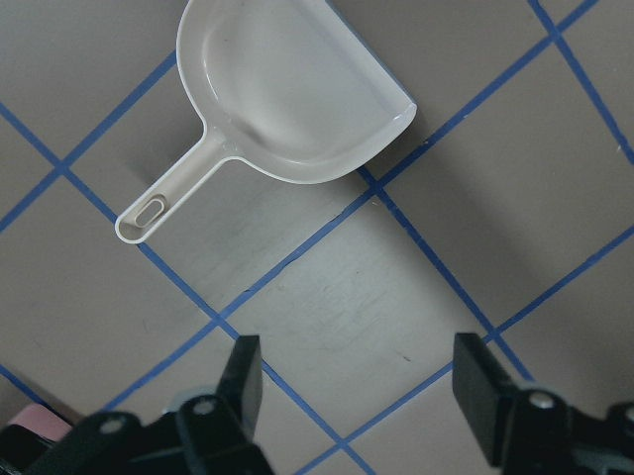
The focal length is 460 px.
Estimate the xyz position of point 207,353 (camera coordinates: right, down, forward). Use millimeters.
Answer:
(-142, 142, 558)

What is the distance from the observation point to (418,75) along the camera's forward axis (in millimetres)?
482

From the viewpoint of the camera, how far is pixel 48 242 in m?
0.511

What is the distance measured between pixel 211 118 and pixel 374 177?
0.601ft

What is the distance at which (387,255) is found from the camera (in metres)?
0.535

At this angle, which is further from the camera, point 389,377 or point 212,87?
point 389,377

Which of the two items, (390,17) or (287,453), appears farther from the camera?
(287,453)

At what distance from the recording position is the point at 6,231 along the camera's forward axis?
1.657ft

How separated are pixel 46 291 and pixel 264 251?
0.254 metres

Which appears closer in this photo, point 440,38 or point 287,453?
point 440,38

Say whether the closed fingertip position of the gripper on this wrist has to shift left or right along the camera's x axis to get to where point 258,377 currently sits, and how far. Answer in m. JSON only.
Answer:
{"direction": "left", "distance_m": 0.034}

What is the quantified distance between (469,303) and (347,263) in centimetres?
15.7

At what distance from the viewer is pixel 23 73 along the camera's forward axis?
0.463 metres

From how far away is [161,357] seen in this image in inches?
21.89

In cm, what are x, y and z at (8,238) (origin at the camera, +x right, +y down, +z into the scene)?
(-34.9, 0.3, 50.8)

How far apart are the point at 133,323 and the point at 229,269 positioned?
0.434ft

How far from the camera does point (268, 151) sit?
49.2cm

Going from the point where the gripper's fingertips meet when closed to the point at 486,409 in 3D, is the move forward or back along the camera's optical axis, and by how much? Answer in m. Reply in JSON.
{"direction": "back", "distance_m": 0.037}

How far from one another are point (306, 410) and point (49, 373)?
315 mm

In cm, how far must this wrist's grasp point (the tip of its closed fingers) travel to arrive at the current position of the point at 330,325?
40.2

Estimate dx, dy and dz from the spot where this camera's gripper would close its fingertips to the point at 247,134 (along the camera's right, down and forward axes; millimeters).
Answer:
(-93, -146, 326)

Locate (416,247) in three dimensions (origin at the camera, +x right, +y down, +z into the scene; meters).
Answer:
(0.106, 0.013, 0.534)

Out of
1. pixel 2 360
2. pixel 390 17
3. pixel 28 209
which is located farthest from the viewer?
pixel 2 360

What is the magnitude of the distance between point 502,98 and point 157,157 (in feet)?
1.225

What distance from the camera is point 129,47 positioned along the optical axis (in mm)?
461

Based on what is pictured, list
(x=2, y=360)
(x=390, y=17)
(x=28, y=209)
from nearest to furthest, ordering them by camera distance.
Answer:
(x=390, y=17)
(x=28, y=209)
(x=2, y=360)

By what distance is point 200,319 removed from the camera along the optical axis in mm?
545
